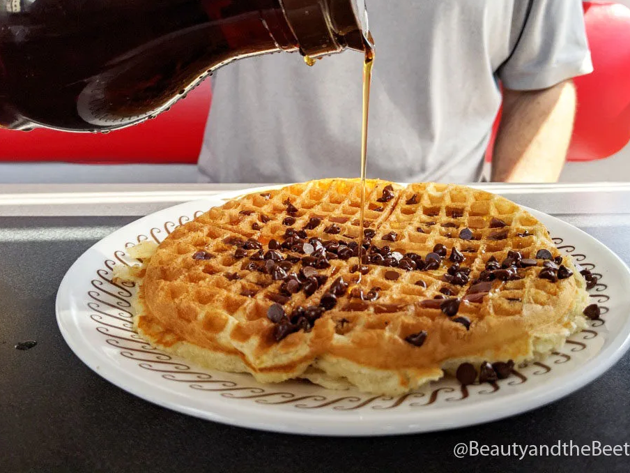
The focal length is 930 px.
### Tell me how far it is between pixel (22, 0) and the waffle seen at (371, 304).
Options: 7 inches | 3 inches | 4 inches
7 inches

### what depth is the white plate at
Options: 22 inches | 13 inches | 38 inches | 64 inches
13 inches

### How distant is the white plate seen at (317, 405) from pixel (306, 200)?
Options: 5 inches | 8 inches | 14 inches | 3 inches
8 inches

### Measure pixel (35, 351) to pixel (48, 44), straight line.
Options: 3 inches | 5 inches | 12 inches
5 inches

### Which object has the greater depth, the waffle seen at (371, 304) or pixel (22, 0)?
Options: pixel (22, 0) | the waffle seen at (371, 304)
the waffle seen at (371, 304)

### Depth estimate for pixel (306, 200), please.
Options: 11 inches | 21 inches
21 inches

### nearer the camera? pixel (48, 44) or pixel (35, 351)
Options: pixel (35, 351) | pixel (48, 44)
pixel (48, 44)

